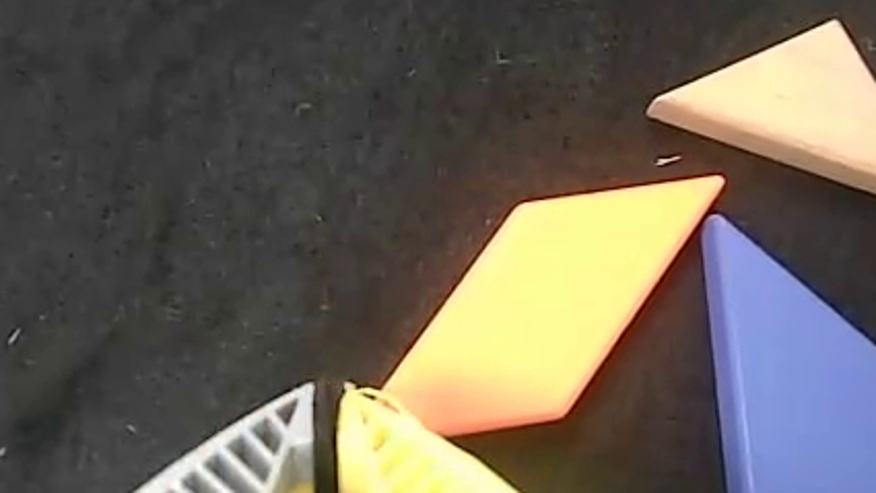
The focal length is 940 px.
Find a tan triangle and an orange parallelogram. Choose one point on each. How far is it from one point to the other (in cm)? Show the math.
Tan triangle: at (809, 116), depth ≈ 15.4 cm
Orange parallelogram: at (549, 306), depth ≈ 14.6 cm
Offset across the image ≈ 5.4 cm
Depth offset = 15.4 - 14.6 = 0.8 cm
Straight-line distance = √(offset across the image² + depth offset²) = √(5.4² + 0.8²) = 5.5 cm
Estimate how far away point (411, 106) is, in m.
0.165
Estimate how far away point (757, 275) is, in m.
0.148
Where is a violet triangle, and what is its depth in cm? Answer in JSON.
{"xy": [798, 417], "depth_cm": 14.2}
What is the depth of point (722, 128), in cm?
15.7
